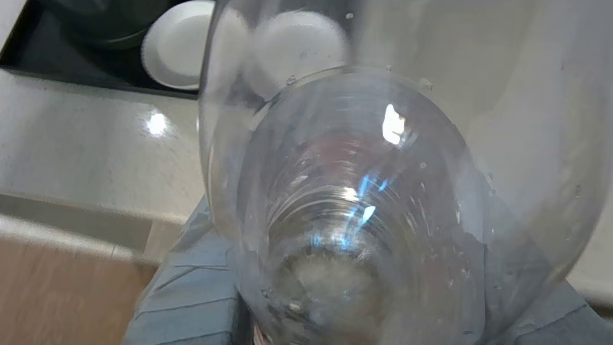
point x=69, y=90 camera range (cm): 41.5
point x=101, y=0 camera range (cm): 34.7
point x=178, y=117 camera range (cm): 39.0
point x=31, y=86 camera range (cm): 42.3
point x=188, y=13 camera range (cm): 40.5
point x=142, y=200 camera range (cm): 36.5
